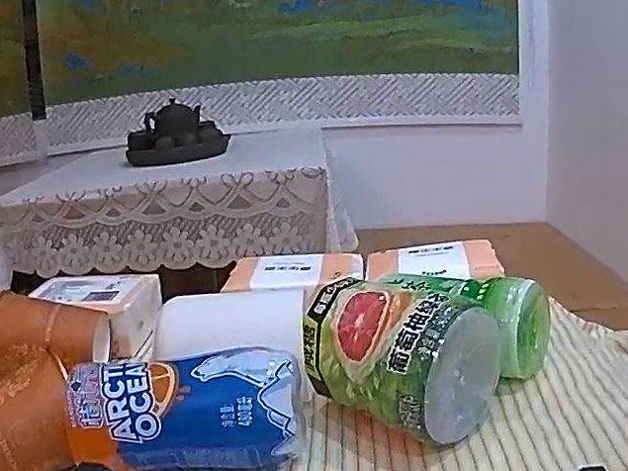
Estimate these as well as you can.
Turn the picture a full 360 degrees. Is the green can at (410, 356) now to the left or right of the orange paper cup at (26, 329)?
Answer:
right
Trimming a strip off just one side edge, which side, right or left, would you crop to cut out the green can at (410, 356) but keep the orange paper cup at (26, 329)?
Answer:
right
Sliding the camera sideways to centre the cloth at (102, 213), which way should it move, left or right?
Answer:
left
